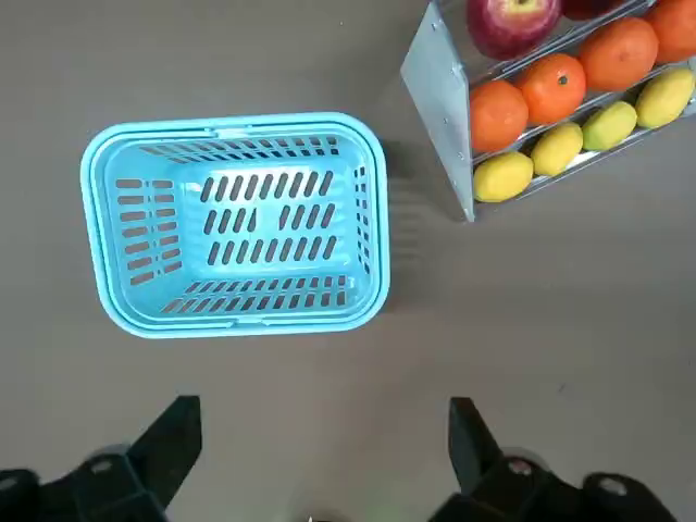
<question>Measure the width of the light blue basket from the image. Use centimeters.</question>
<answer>32.1</answer>
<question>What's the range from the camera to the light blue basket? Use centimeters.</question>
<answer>43.3</answer>
